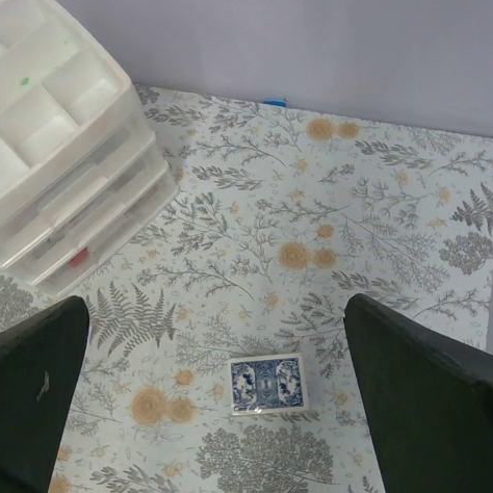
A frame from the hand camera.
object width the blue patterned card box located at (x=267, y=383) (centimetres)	8.5
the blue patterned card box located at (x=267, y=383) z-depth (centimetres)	52.6
